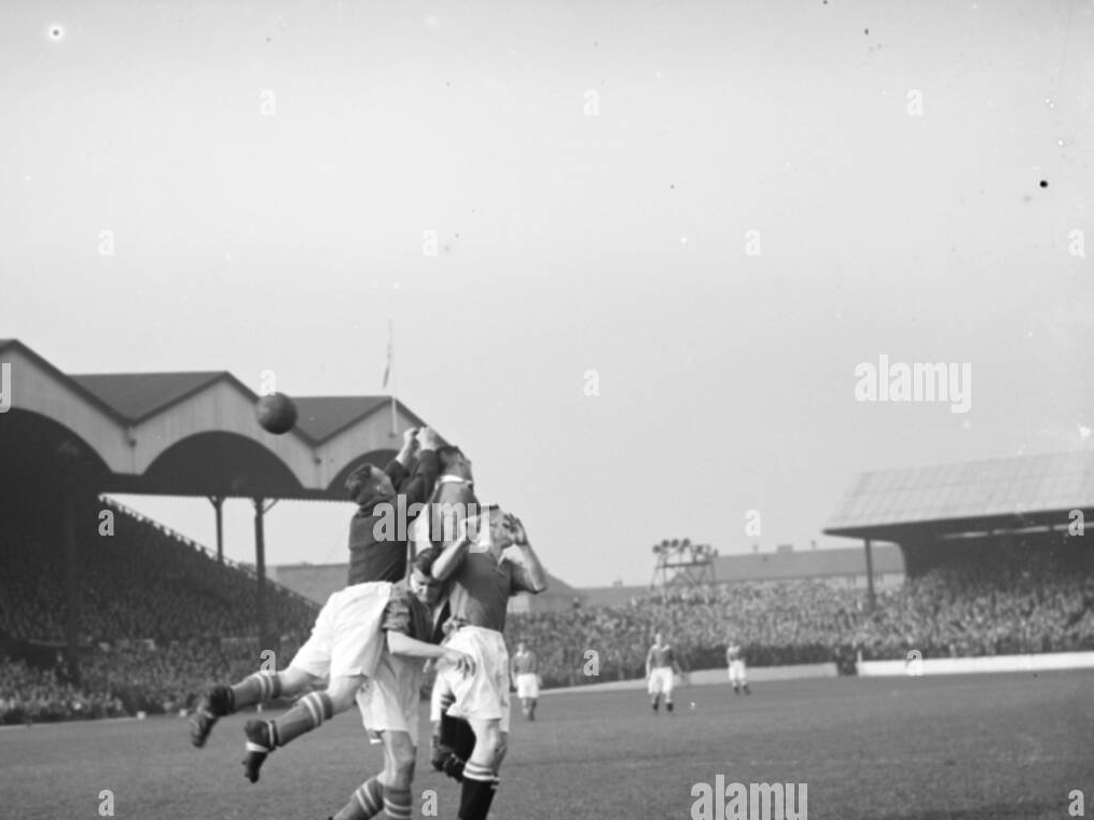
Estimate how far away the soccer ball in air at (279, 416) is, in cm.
951.6
